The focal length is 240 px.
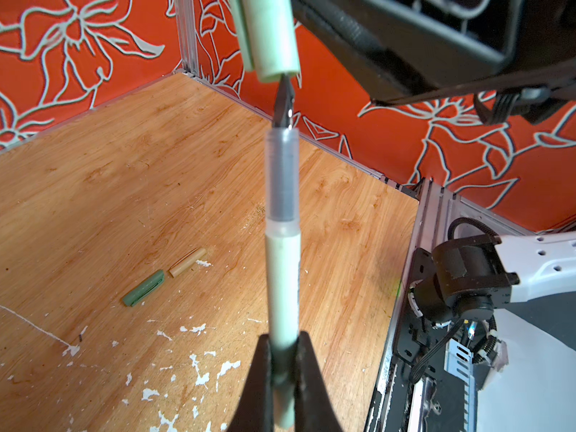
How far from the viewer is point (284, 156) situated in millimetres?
72

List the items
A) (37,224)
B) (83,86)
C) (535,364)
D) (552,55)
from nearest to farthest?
(552,55) < (37,224) < (535,364) < (83,86)

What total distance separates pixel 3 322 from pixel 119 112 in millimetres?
421

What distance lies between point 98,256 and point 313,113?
1.843ft

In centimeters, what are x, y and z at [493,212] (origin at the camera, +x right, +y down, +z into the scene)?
(48.2, -0.9, 59.2)

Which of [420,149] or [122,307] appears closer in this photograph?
[122,307]

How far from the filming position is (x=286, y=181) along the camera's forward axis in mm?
74

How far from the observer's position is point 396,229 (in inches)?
19.75

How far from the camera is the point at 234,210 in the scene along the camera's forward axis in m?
0.445

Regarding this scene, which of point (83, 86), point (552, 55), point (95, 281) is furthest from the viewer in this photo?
point (83, 86)

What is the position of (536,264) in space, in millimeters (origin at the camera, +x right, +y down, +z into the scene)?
(279, 51, 287)

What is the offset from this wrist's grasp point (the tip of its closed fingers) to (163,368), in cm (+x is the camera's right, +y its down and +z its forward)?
(-14.9, 12.7, 19.9)

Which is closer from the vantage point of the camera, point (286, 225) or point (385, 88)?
point (286, 225)

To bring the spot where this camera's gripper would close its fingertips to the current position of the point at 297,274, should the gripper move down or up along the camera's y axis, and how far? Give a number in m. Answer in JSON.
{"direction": "up", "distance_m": 0.029}

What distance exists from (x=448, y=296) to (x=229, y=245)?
318mm

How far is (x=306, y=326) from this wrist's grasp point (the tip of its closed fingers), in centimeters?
28.4

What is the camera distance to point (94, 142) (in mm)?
465

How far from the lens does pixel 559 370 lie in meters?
0.401

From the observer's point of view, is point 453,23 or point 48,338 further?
point 48,338

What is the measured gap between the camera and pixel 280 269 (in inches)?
3.18

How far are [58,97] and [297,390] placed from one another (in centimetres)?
68.1

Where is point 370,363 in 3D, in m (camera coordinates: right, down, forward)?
(0.115, 0.193, 0.350)

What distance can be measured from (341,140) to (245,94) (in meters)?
0.312

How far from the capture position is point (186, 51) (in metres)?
0.692

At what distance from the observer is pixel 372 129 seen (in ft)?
1.989

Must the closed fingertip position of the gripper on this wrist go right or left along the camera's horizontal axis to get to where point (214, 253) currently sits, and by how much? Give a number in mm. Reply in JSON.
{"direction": "left", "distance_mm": 117}

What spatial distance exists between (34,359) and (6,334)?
0.157 ft
